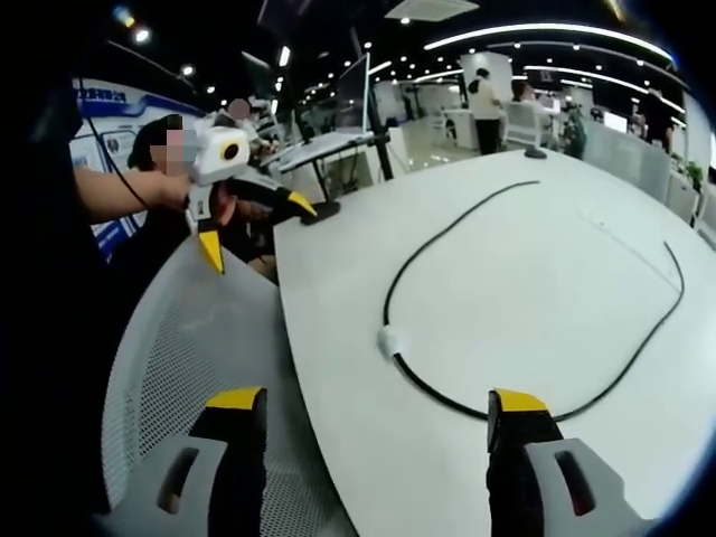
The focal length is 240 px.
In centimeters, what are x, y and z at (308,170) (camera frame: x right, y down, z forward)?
(-47.3, -83.0, 166.1)

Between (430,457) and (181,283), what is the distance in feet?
1.04

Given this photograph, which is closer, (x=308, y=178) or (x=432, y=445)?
(x=432, y=445)

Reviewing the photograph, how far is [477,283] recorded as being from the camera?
10.99 inches

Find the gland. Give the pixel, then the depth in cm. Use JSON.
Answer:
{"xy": [388, 341], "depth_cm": 24.0}

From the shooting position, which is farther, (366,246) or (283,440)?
(366,246)

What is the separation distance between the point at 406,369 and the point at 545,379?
0.14m

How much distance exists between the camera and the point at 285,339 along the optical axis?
310mm

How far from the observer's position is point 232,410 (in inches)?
3.02

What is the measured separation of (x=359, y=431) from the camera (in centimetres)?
17.8

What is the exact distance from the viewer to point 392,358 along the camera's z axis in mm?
231

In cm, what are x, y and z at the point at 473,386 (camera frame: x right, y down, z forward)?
(9.5, 9.9, 18.5)

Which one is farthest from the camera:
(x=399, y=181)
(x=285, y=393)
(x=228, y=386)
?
(x=399, y=181)

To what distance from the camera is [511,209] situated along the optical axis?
1.307ft

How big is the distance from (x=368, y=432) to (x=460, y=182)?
1.880ft

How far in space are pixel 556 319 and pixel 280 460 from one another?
0.33 meters

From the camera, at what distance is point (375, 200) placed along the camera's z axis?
21.54 inches

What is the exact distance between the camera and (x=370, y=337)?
25.7 cm
